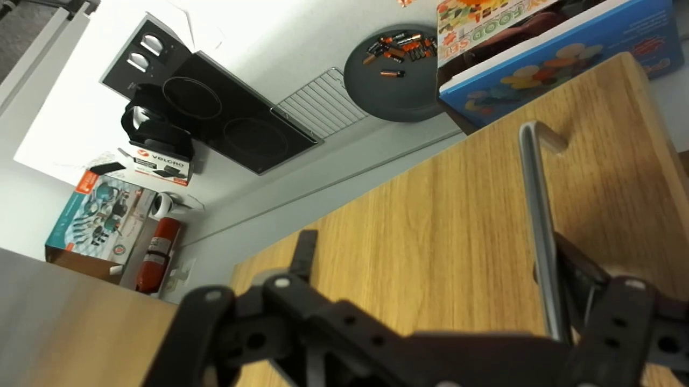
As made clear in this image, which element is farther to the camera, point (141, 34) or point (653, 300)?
point (141, 34)

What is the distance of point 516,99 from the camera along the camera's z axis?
611mm

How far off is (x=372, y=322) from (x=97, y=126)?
127.6 cm

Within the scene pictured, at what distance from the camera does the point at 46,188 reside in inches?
56.30

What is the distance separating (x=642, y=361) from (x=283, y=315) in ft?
0.266

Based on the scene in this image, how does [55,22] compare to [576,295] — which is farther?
[55,22]

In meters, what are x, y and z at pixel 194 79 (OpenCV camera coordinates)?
(-0.352, -0.266, 0.914)

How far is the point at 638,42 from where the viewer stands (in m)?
0.503

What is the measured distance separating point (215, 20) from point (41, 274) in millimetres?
598

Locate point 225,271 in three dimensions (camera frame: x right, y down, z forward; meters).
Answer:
(-0.387, 0.250, 1.270)

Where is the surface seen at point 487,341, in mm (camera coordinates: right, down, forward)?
(34, 35, 94)

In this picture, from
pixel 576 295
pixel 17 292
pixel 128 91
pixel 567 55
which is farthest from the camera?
pixel 128 91

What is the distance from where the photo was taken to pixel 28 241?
134.7cm

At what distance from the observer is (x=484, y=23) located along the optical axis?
1.942 ft

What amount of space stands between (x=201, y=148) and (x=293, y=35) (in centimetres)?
52.2

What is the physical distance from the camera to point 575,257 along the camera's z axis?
131mm

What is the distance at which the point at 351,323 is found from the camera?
9.1cm

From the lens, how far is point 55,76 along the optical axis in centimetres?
161.0

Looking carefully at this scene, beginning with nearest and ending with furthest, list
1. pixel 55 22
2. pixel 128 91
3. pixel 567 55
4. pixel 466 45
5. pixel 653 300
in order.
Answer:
pixel 653 300 → pixel 567 55 → pixel 466 45 → pixel 128 91 → pixel 55 22

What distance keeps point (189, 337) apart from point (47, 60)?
2020 millimetres

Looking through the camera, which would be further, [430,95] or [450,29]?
[430,95]

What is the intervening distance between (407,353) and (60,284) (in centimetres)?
38.5

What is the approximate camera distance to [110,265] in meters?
1.293
